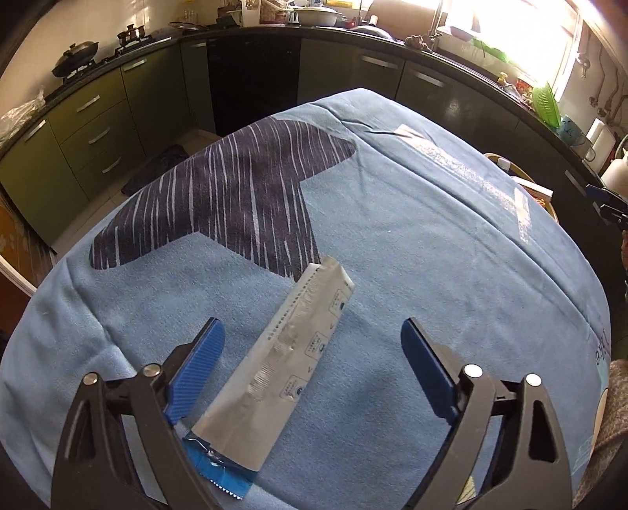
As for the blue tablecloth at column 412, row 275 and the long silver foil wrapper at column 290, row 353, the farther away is the blue tablecloth.
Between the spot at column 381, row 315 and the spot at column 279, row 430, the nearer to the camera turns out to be the spot at column 279, row 430.
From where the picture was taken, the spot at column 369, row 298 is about 0.131 m away.
